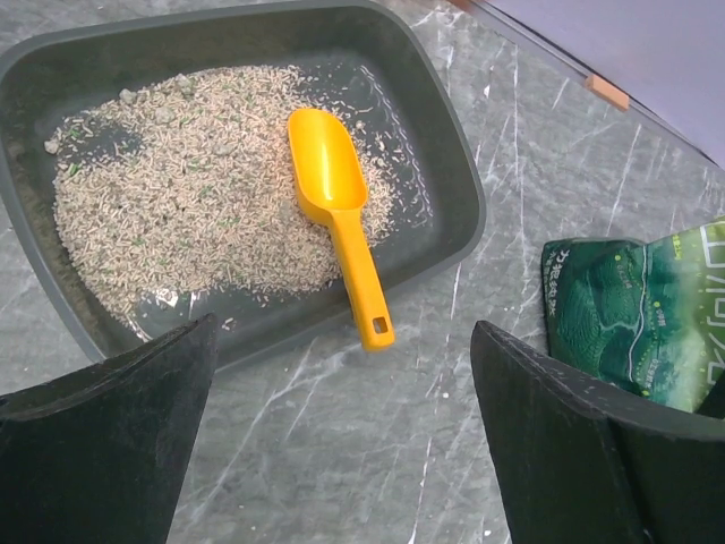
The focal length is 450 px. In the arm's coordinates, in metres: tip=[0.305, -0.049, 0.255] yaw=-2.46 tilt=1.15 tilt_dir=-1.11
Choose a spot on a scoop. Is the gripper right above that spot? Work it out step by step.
Scoop: at (331, 186)
Where the gripper would land: (236, 351)
Error right in the image ≈ 0.065 m
Error up in the image ≈ 0.136 m
Image right, in the arm's axes = (cos(yaw), sin(yaw)) = (cos(-2.46), sin(-2.46)) = (-0.777, -0.630)
Image up, in the arm's axes = (-sin(yaw), cos(yaw)) = (0.630, -0.777)
Move = error right × image right + error up × image up = 0.065 × (-0.777, -0.630) + 0.136 × (0.630, -0.777) = (0.035, -0.147) m
Goal = tip + move = (0.305, -0.049) + (0.035, -0.147) = (0.340, -0.196) m
Distance to move = √(0.035² + (-0.147)²) = 0.151 m
Lined up (within 0.02 m)? 0.151 ≥ 0.02, so no
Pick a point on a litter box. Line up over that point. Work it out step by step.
Litter box: at (59, 74)
Where the gripper would land: (236, 351)
Error right in the image ≈ -0.137 m
Error up in the image ≈ 0.188 m
Image right, in the arm's axes = (cos(yaw), sin(yaw)) = (cos(-2.46), sin(-2.46)) = (-0.777, -0.630)
Image up, in the arm's axes = (-sin(yaw), cos(yaw)) = (0.630, -0.777)
Move = error right × image right + error up × image up = -0.137 × (-0.777, -0.630) + 0.188 × (0.630, -0.777) = (0.225, -0.060) m
Goal = tip + move = (0.305, -0.049) + (0.225, -0.060) = (0.530, -0.109) m
Distance to move = √(0.225² + (-0.060)²) = 0.233 m
Already lined up (within 0.02 m)? 0.233 ≥ 0.02, so no
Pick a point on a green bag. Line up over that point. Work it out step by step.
Green bag: at (636, 308)
Where the gripper would land: (236, 351)
Error right in the image ≈ 0.355 m
Error up in the image ≈ 0.048 m
Image right, in the arm's axes = (cos(yaw), sin(yaw)) = (cos(-2.46), sin(-2.46)) = (-0.777, -0.630)
Image up, in the arm's axes = (-sin(yaw), cos(yaw)) = (0.630, -0.777)
Move = error right × image right + error up × image up = 0.355 × (-0.777, -0.630) + 0.048 × (0.630, -0.777) = (-0.246, -0.261) m
Goal = tip + move = (0.305, -0.049) + (-0.246, -0.261) = (0.059, -0.310) m
Distance to move = √((-0.246)² + (-0.261)²) = 0.359 m
Already lined up (within 0.02 m)? 0.359 ≥ 0.02, so no
